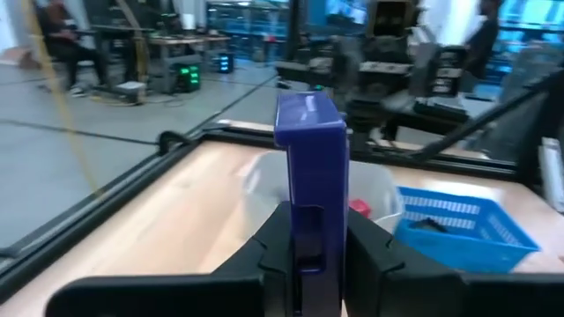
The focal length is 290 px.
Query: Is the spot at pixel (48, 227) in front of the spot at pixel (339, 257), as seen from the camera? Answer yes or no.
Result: no
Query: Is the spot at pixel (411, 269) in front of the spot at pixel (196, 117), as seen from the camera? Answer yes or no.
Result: yes
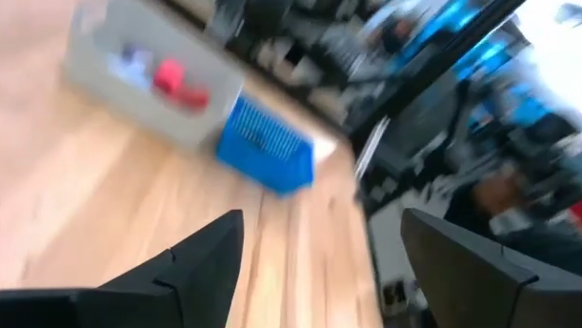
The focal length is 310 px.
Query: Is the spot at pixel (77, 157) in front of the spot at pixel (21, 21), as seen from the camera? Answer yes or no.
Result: yes
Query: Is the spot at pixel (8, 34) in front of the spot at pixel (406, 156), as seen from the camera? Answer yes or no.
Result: yes
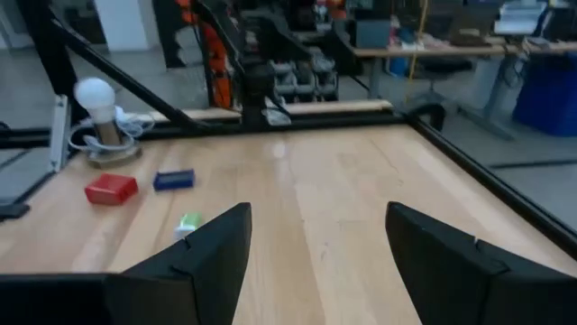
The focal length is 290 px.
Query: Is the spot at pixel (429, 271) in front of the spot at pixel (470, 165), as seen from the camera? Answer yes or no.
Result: yes
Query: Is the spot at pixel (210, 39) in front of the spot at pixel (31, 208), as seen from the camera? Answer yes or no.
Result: no
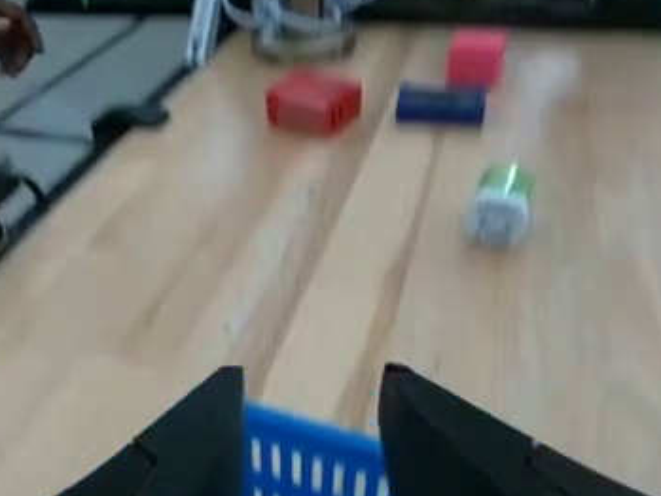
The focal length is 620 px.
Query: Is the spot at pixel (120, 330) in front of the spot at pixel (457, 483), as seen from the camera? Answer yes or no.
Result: no
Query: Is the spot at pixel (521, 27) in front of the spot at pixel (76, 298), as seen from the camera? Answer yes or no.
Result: no
